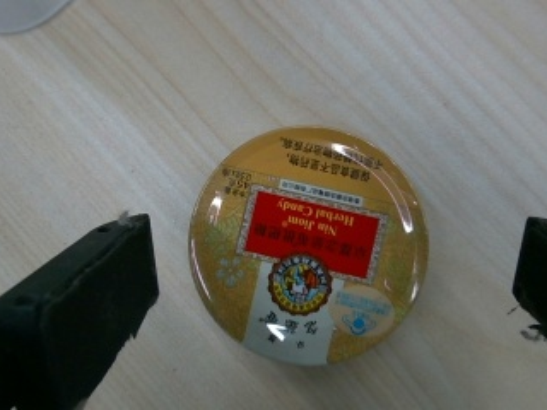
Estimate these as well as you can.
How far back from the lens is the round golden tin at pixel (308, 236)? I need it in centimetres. Roughly 11.1 centimetres.
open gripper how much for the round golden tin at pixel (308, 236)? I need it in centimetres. Roughly 7.2 centimetres.
